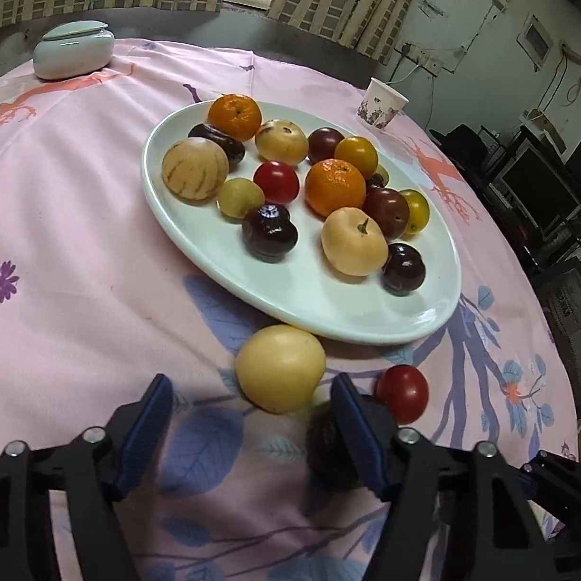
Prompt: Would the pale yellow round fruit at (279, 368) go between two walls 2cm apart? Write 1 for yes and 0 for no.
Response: 0

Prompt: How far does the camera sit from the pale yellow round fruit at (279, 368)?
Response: 11.4cm from the camera.

